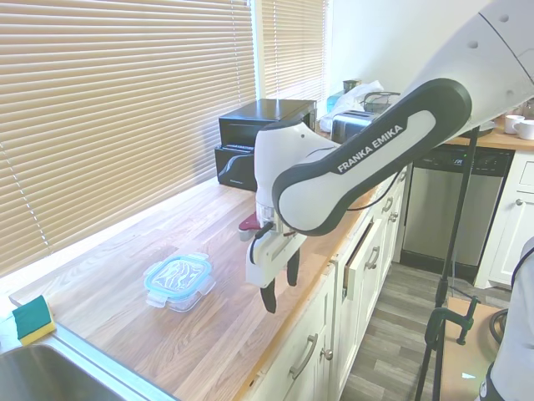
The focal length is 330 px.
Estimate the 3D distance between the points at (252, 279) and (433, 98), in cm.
36.9
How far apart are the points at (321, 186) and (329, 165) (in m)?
0.027
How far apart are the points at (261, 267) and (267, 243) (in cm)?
4.0
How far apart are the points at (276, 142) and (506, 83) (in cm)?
28.2
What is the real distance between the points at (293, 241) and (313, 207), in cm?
22.3
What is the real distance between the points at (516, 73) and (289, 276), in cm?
50.6
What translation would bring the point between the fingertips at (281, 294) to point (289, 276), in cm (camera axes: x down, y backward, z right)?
-3.0, -2.5, 1.9
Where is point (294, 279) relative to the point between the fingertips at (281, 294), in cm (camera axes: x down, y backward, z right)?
-2.6, -2.0, 2.9
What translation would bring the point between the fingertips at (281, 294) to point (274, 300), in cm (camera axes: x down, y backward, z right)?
-0.4, 5.4, -1.5
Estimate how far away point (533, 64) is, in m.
0.315
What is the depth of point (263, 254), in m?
0.525
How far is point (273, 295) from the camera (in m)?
0.604
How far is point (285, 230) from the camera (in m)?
0.557
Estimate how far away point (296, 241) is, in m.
0.635
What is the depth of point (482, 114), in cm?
34.6
